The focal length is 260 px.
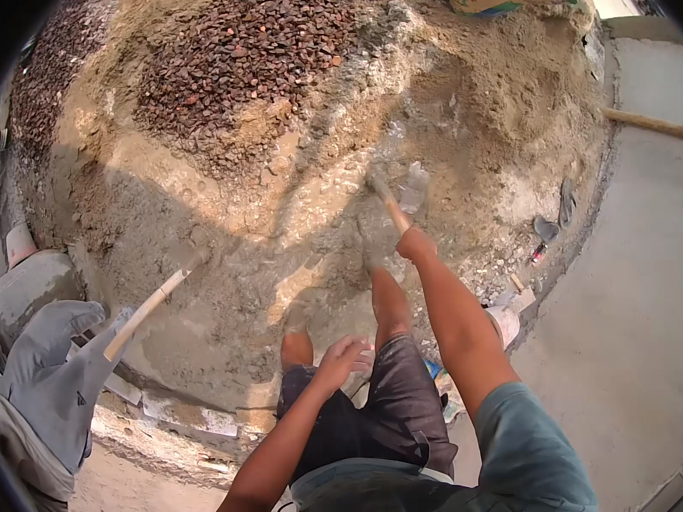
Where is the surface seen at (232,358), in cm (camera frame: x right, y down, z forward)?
(-52.4, 47.5, 110.3)

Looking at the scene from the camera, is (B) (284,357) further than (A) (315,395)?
Yes

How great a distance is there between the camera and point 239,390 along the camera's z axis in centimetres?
118.2

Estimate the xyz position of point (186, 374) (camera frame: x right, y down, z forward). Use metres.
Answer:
(-0.845, 0.611, 1.130)

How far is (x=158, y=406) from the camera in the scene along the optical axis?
109.0 cm

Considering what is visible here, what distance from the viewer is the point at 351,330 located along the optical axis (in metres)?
1.109

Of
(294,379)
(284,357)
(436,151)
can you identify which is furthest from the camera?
(436,151)

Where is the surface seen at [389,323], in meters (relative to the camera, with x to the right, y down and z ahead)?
(0.119, 0.167, 0.635)

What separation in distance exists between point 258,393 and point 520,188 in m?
1.560

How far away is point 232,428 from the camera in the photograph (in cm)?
124.8

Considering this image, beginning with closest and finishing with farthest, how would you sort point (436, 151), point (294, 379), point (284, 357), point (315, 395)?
point (315, 395), point (294, 379), point (284, 357), point (436, 151)

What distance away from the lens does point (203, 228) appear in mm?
868

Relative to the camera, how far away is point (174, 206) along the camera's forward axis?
0.850 metres

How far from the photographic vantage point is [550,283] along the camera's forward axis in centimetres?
104.9

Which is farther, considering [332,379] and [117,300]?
[117,300]

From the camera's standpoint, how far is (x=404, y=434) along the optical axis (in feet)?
1.373

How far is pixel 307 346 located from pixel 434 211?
2.279 feet

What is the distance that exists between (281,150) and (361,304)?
68.0 cm

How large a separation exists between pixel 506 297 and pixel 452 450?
3.075ft

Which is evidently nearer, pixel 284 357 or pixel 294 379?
pixel 294 379

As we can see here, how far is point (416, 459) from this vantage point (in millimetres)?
372

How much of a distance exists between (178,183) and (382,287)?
0.825 m

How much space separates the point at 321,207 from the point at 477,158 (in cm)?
62.1
